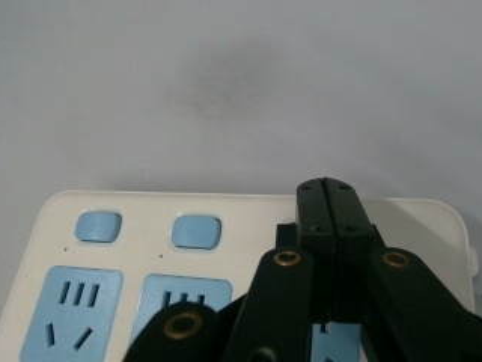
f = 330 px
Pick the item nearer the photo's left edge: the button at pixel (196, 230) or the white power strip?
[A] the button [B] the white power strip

A

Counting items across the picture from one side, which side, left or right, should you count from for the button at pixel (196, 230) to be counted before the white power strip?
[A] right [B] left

B

